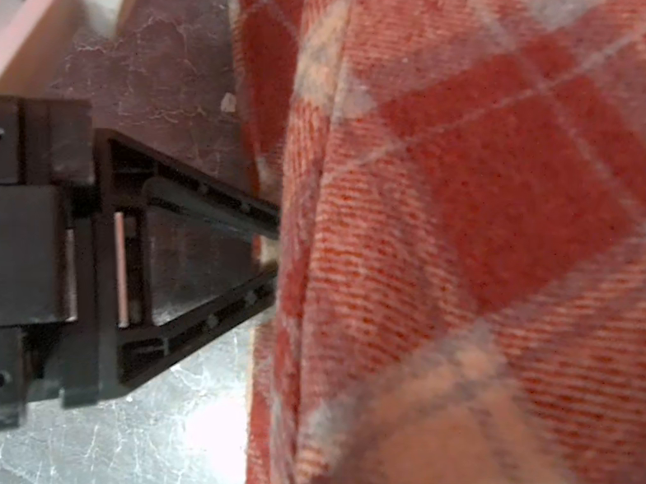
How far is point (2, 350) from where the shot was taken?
0.10m

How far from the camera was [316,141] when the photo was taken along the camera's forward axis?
0.12 meters

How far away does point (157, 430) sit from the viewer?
211mm

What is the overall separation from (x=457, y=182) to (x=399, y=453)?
5.5cm

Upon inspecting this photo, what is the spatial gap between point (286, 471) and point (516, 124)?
0.09 metres

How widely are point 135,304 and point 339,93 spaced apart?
2.86 inches

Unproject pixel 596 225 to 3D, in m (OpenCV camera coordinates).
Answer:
(0.058, -0.004, 0.122)

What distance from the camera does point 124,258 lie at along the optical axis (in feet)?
0.47

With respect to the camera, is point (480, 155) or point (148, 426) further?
point (148, 426)

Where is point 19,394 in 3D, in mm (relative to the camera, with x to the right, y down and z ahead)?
(-59, 27, 105)

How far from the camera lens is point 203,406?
8.10 inches

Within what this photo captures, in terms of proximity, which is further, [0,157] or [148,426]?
[148,426]

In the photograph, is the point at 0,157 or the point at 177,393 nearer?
the point at 0,157

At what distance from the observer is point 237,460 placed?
0.20 meters

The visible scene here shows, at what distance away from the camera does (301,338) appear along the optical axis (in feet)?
0.35

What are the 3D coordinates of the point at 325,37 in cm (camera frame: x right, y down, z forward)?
(0.0, -4.8, 13.8)

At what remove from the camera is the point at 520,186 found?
0.12m

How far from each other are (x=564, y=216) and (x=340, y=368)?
59 millimetres

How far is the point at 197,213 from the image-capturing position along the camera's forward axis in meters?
0.16

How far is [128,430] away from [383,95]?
0.16m
